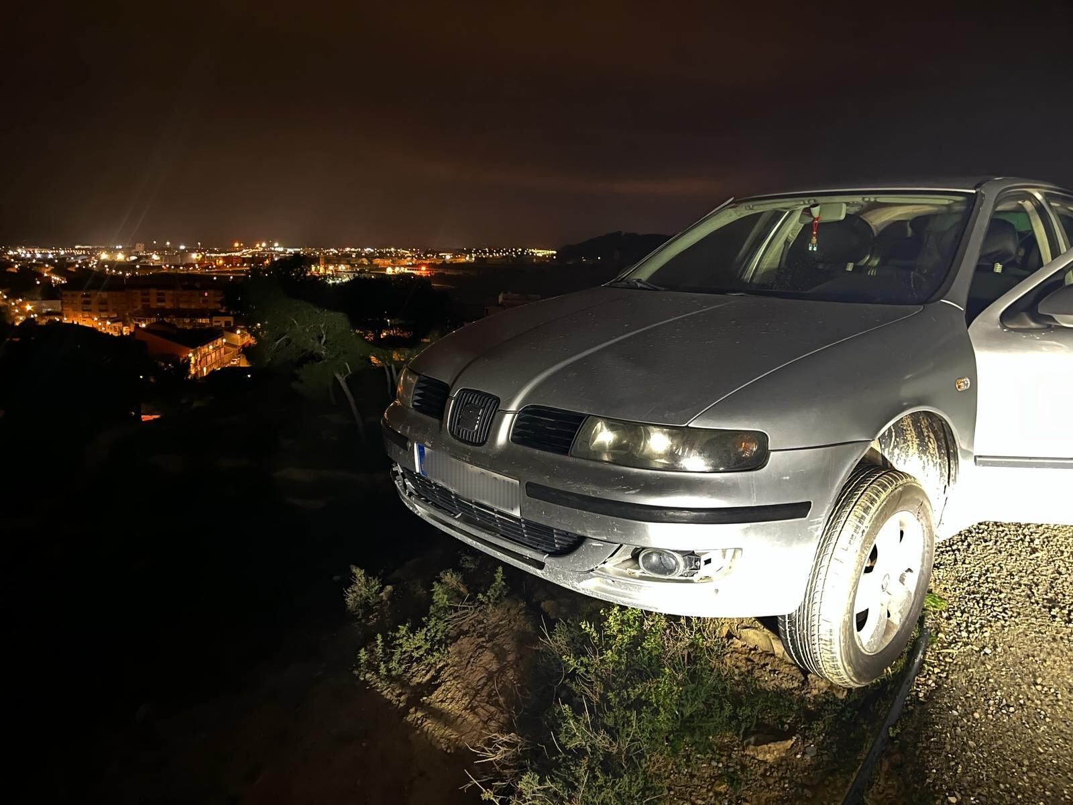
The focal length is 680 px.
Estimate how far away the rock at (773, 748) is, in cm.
234.4
